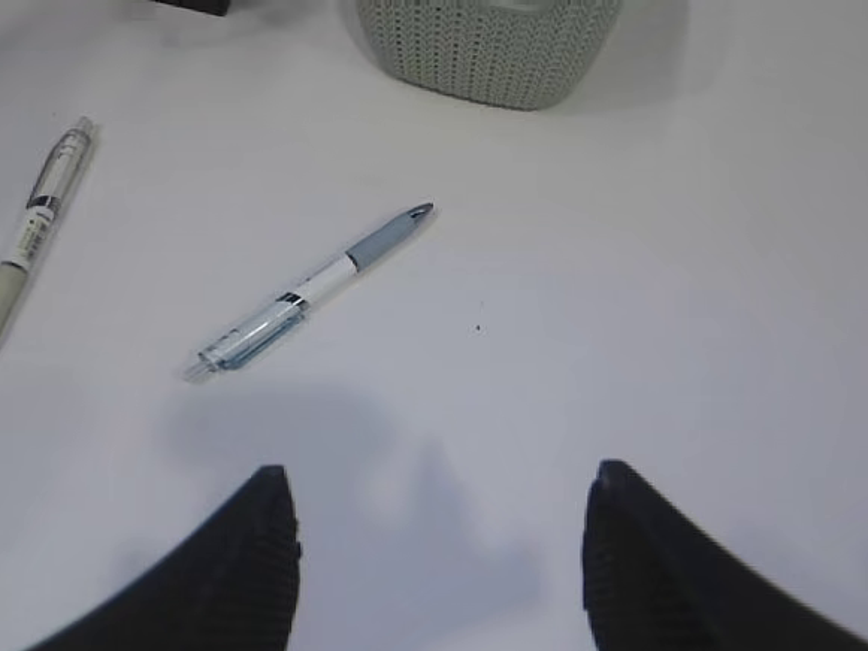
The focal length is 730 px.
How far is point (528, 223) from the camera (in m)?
0.385
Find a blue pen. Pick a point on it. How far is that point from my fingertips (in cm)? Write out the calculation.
Where the fingertips would meet: pixel (437, 483), depth ≈ 12.1 cm
Blue pen: pixel (311, 291), depth ≈ 34.5 cm
Ahead = object depth − fingertip depth = 34.5 − 12.1 = 22.4 cm
Right of the fingertips ≈ -6.1 cm
Down from the fingertips ≈ -4.3 cm
Distance = √(ahead² + right² + down²) = √(22.4² + (-6.1)² + (-4.3)²) = 23.6 cm
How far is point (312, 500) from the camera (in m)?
0.309
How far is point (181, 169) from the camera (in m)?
0.384
